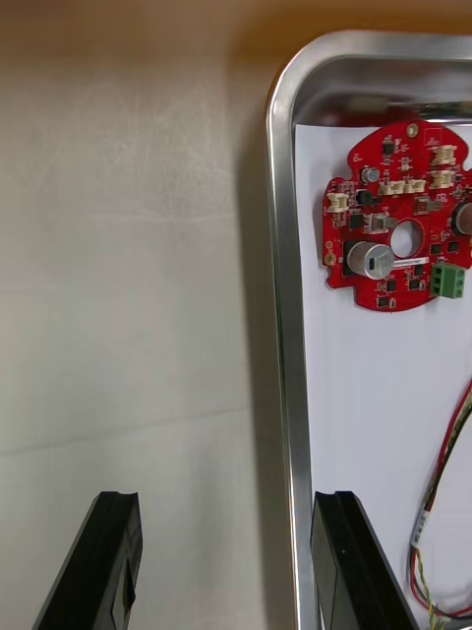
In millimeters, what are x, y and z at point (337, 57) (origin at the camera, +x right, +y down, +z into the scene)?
(44, -103, 153)

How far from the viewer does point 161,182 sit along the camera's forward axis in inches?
6.72

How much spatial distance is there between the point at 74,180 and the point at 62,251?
3.0 cm

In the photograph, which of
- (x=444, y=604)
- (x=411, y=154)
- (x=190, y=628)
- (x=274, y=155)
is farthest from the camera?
(x=444, y=604)

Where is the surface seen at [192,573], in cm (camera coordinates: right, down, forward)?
(-1.9, 13.5, 20.1)

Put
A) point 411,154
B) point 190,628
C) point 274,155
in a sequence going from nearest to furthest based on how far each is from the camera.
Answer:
point 274,155
point 411,154
point 190,628

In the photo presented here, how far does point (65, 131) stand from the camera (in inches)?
6.24

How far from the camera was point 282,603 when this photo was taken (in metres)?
0.218

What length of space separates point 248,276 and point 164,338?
0.049 m

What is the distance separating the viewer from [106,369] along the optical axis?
0.176 metres

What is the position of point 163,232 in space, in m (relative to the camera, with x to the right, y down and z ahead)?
(-0.029, -0.037, 0.174)

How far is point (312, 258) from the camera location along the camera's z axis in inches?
7.64

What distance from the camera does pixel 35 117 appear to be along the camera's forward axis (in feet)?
0.509

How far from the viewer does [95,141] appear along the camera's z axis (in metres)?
0.162

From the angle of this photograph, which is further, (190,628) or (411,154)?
(190,628)

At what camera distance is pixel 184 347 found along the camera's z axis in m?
0.184

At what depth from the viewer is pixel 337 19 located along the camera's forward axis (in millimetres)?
180

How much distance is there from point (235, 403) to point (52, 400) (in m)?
0.085

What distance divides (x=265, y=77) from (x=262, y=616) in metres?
0.281

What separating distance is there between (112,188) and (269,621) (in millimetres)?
245

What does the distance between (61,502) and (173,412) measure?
0.066m

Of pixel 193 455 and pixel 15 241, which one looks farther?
pixel 193 455
